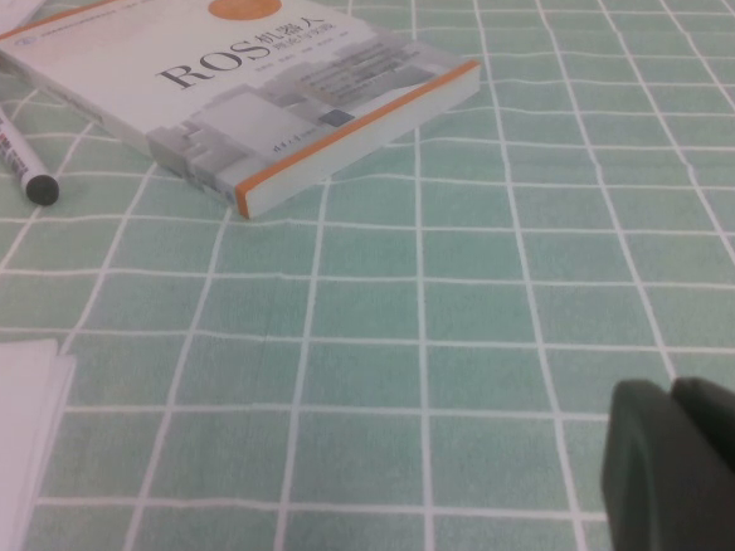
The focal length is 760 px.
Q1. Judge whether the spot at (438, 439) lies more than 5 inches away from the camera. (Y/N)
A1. Y

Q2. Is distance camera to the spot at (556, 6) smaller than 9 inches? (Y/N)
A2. N

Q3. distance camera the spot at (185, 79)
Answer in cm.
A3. It's about 44.1 centimeters away.

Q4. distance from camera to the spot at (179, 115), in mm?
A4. Maybe 411 millimeters.

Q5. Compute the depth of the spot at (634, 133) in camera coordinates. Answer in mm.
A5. Roughly 429 millimeters from the viewpoint.

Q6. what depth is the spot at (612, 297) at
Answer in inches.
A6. 12.8 inches or so.

